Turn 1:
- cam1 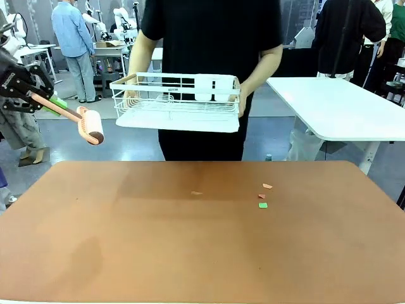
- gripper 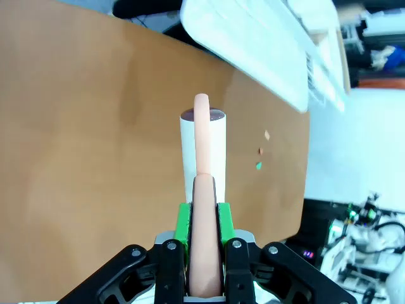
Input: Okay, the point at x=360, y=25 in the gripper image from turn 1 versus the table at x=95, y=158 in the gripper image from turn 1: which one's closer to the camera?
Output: Pretty sure it's the table at x=95, y=158 in the gripper image from turn 1.
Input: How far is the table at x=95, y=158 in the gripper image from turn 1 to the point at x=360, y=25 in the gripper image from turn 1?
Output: Roughly 4.149 m.
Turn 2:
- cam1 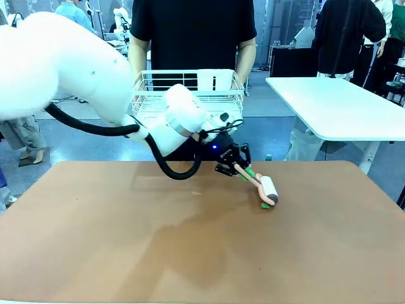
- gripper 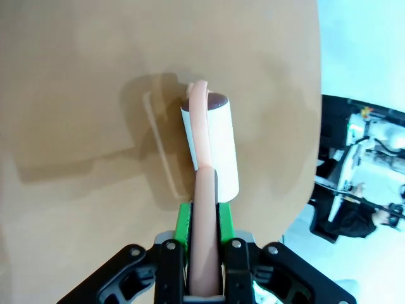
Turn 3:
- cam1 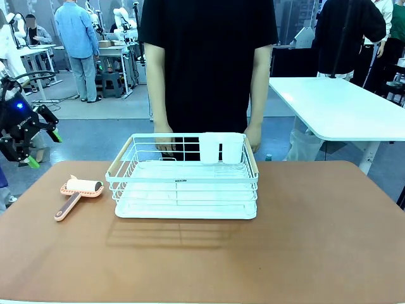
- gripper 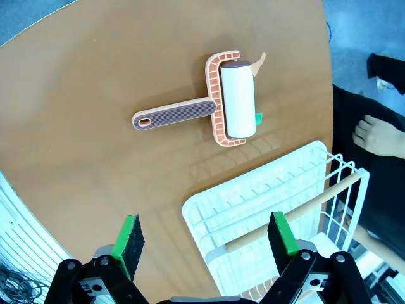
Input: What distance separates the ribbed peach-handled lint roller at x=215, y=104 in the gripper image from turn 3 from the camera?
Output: Looks like 0.303 m.
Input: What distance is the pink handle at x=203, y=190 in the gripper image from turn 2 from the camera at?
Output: 0.149 m, roughly.
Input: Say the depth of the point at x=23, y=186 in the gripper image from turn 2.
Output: 0.124 m.
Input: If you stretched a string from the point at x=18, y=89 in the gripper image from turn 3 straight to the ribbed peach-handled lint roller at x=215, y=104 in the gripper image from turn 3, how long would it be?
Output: Somewhere around 0.275 m.
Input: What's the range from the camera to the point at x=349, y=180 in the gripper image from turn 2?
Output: The point at x=349, y=180 in the gripper image from turn 2 sits about 1.683 m away.
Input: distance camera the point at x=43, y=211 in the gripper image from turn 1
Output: I'd estimate 0.336 m.
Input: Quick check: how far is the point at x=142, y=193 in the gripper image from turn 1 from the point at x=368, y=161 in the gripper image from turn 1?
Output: Somewhere around 1.499 m.
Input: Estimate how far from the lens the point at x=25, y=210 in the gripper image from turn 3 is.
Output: Depth: 0.380 m.
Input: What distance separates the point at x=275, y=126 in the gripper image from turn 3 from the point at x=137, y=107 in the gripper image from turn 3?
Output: Around 0.230 m.
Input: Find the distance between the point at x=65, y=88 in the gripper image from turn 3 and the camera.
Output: I'd say 0.254 m.
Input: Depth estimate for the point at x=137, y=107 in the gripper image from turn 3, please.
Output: Close to 0.297 m.
